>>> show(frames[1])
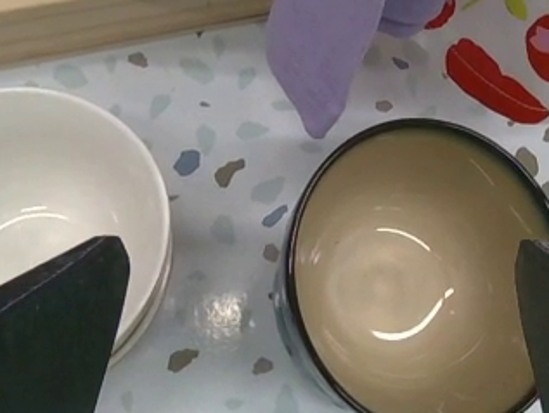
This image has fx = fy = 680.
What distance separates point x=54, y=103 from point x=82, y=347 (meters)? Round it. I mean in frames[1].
0.16
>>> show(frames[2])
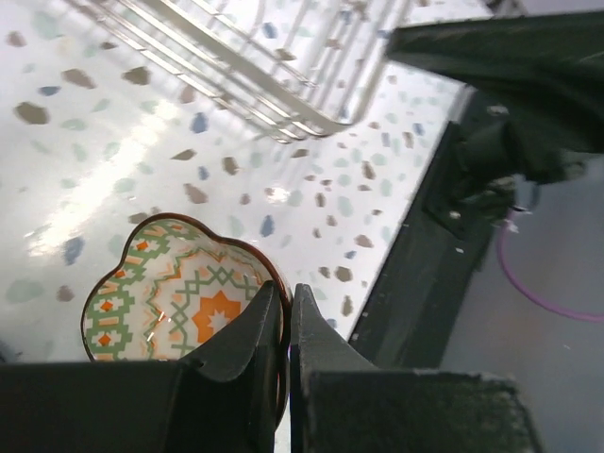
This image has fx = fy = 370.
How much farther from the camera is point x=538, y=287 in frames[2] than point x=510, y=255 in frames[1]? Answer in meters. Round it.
0.20
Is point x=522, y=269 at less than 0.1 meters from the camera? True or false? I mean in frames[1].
False
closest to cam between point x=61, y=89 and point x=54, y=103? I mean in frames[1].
point x=54, y=103
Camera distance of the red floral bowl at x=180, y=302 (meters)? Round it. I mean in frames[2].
0.17
